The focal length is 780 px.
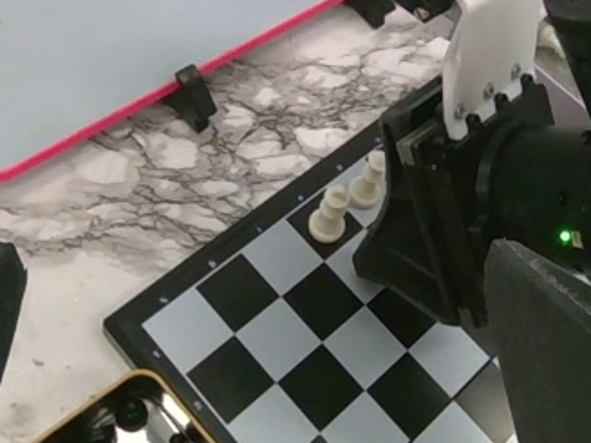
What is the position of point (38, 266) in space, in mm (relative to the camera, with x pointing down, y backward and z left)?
(23, -412, 135)

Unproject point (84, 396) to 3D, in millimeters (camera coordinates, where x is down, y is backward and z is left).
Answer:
(85, -389, 103)

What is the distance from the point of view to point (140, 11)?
41.8cm

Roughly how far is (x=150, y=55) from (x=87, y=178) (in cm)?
7.8

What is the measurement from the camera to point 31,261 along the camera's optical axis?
1.354 feet

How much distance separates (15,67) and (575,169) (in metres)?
0.27

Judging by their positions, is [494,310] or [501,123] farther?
[501,123]

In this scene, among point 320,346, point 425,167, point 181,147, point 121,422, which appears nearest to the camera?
point 425,167

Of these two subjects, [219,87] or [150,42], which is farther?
[219,87]

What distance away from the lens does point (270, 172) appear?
462 mm

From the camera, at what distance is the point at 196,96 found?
1.433 feet

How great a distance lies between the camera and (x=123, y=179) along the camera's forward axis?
44.2 centimetres

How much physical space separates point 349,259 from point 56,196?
164 millimetres

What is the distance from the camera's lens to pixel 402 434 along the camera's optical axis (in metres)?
0.39

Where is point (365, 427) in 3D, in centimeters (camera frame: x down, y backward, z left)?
(9.9, -38.9, -3.4)

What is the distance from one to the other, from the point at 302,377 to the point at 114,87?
0.603 feet

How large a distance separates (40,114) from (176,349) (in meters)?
0.14

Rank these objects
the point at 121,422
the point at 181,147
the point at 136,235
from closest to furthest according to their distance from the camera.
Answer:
the point at 121,422, the point at 136,235, the point at 181,147

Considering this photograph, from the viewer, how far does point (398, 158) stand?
0.32 meters

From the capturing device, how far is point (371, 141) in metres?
0.46

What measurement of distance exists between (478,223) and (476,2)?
83 mm

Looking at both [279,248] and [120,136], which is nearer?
[279,248]

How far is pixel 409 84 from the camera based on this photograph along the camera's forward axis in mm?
508
